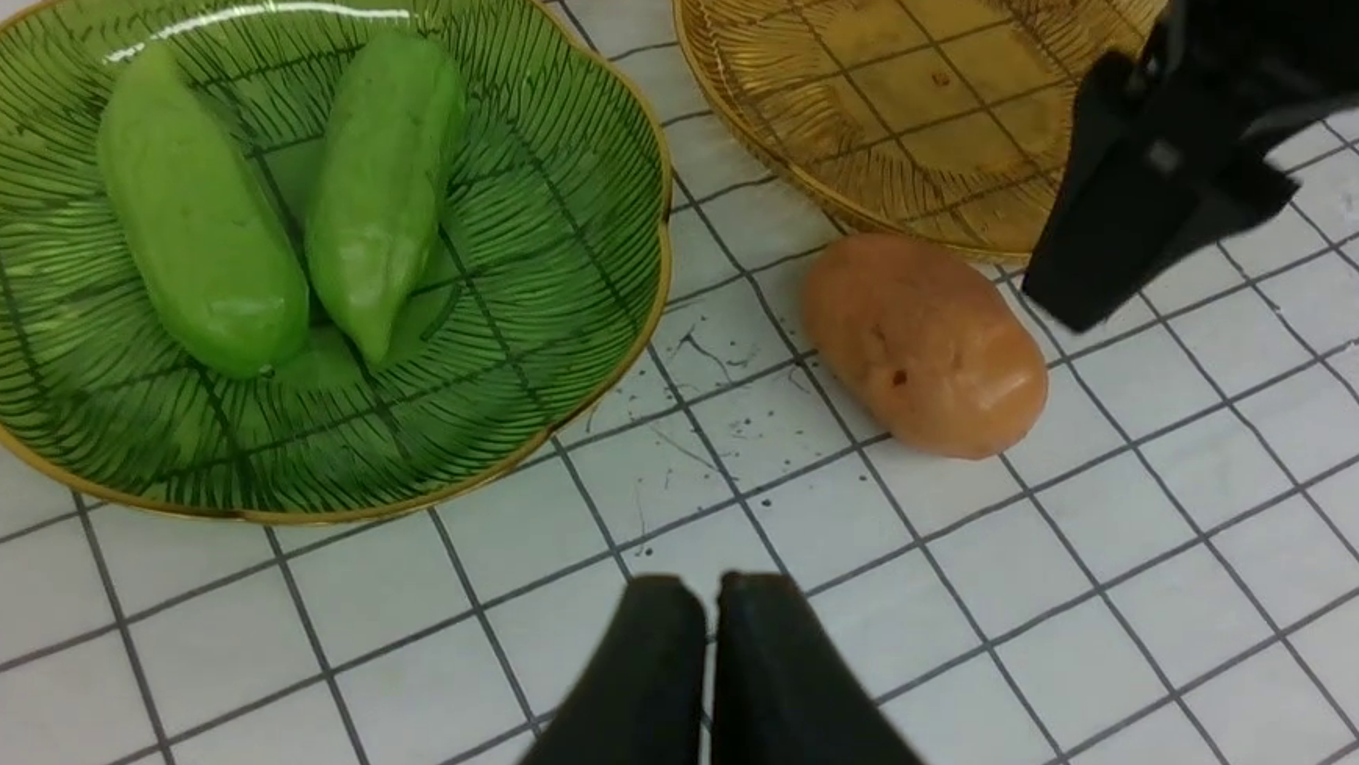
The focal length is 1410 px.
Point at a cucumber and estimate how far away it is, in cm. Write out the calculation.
Pixel: (202, 227)
Endpoints: (128, 248), (259, 182)
Size in the image = sqrt((259 - 128)^2 + (248 - 182)^2) = 147 px
Real size: about 4.5 cm
Distance = focal length * real size / size in the image = 1410 * 4.5 / 147 = 43.2 cm
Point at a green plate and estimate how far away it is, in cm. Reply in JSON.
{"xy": [321, 443], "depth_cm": 45.7}
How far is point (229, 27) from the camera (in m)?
0.52
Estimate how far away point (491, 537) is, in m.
0.45
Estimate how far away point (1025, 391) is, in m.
0.45
